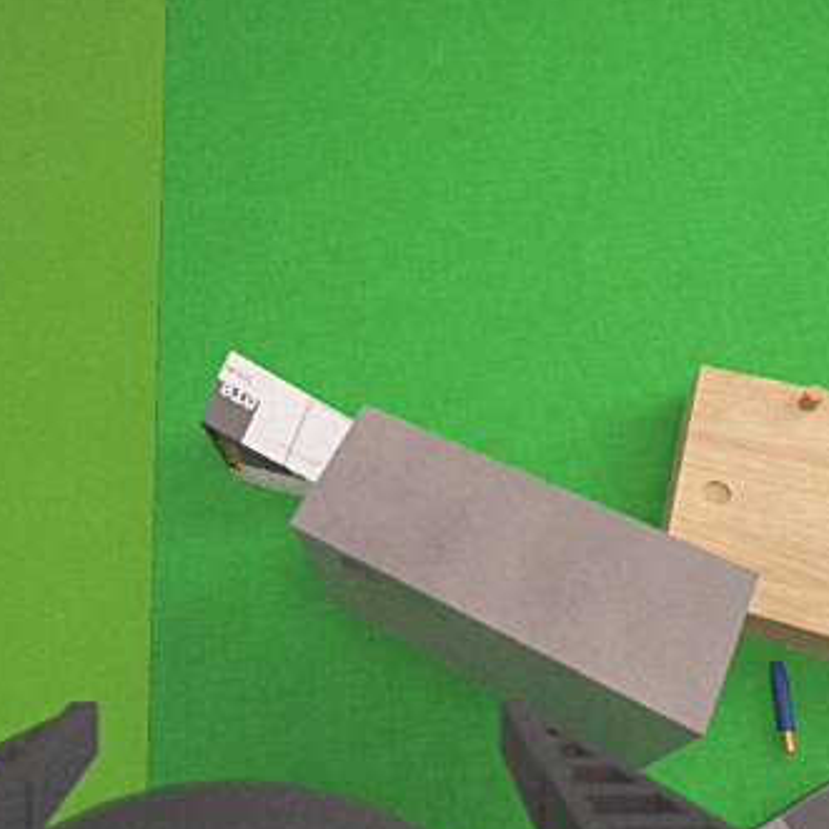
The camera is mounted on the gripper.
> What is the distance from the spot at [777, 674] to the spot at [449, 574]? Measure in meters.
0.21 metres
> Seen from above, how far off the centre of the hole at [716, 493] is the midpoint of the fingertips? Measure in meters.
0.24 metres
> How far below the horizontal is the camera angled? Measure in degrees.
60 degrees
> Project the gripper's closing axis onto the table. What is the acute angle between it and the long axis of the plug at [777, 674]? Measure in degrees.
83 degrees
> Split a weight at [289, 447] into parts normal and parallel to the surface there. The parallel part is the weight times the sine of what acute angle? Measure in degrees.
38 degrees
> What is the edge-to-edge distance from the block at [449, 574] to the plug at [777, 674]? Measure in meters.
0.04 metres
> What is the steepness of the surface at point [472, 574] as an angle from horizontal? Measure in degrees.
0 degrees
